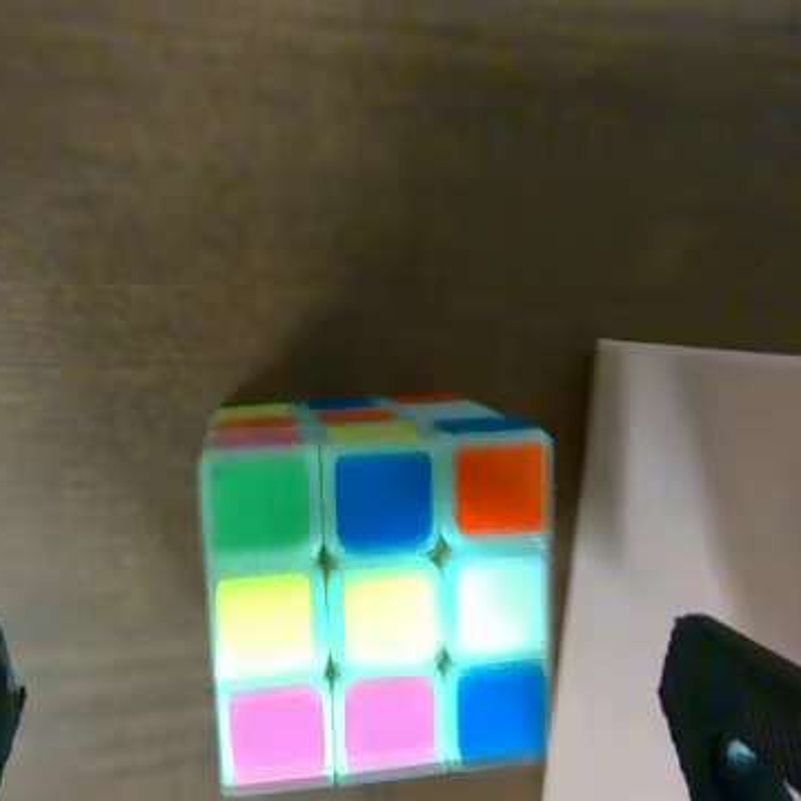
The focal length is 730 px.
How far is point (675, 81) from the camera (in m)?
0.173
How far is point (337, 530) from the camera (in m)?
0.115
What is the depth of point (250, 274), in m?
0.165
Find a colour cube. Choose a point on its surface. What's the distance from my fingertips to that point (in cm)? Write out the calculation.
Where the fingertips would meet: at (341, 659), depth ≈ 9.5 cm
Colour cube: at (377, 497), depth ≈ 11.5 cm
Forward = object depth − fingertip depth = 11.5 − 9.5 = 2.0 cm
Right of the fingertips ≈ 0.5 cm
Down from the fingertips ≈ -1.9 cm
Distance = √(forward² + right² + down²) = √(2.0² + 0.5² + (-1.9)²) = 2.8 cm
